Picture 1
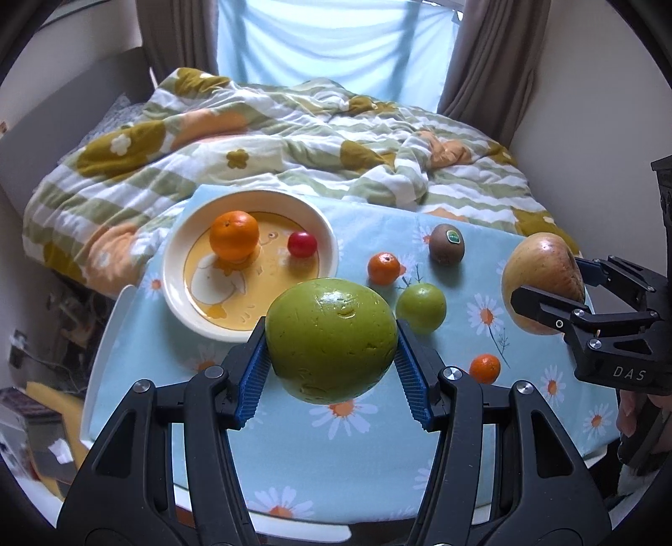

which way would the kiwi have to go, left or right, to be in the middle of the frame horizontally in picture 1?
left
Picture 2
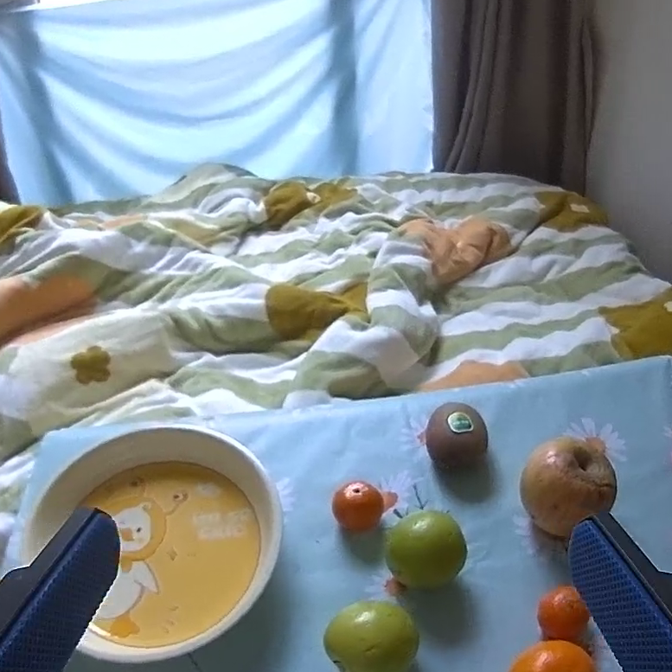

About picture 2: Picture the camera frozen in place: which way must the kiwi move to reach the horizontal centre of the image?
left
